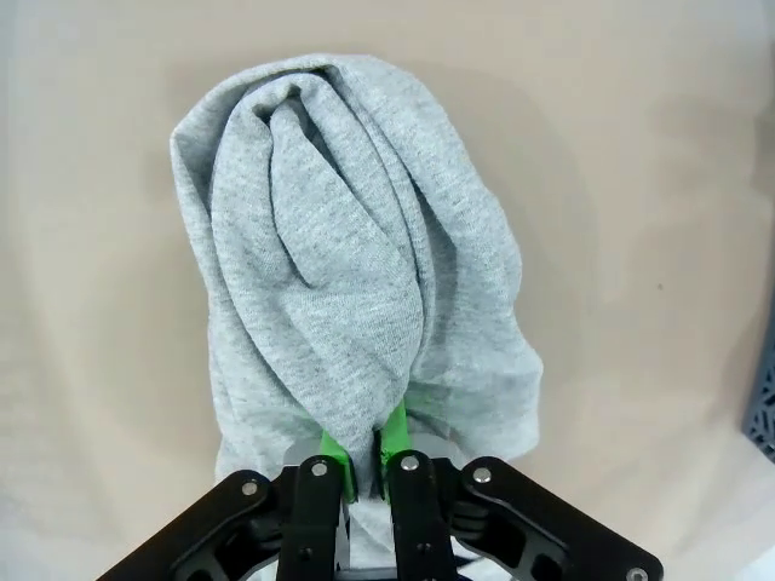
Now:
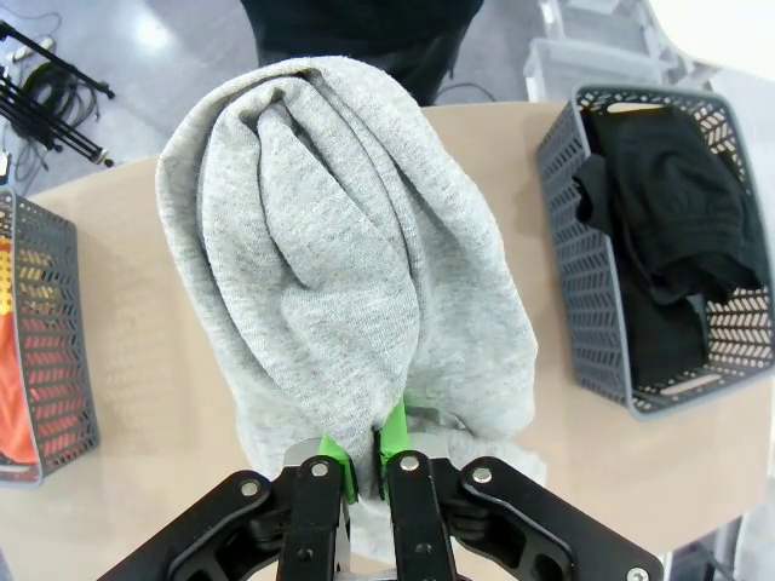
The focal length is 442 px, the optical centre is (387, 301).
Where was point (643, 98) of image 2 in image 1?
out of view
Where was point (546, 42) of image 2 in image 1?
out of view
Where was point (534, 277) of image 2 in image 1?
[755, 270]
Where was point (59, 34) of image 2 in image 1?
out of view
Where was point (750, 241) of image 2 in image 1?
out of view
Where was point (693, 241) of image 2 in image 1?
out of view
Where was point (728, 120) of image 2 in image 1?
out of view
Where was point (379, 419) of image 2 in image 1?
moved
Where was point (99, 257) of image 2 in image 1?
out of view
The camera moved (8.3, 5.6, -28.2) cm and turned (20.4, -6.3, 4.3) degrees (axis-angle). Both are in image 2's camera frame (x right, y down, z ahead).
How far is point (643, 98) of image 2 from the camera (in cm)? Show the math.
In image 1: out of view, so can't triangulate
Estimated depth ≈ 35.3 cm
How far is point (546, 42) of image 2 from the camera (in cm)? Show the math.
In image 1: out of view, so can't triangulate
Estimated depth ≈ 123.8 cm
